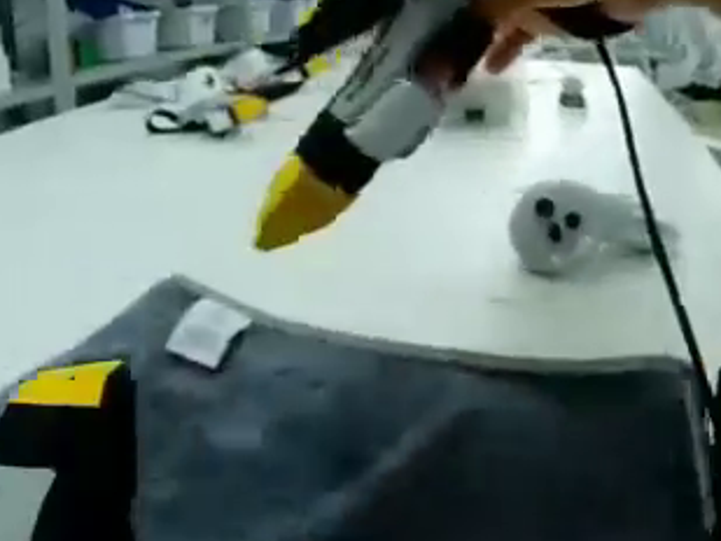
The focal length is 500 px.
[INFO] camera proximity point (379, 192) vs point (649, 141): point (379, 192)
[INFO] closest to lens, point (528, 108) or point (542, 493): point (542, 493)
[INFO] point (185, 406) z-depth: 22.6 centimeters
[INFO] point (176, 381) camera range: 24.1 centimeters
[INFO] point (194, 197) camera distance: 47.4 centimeters
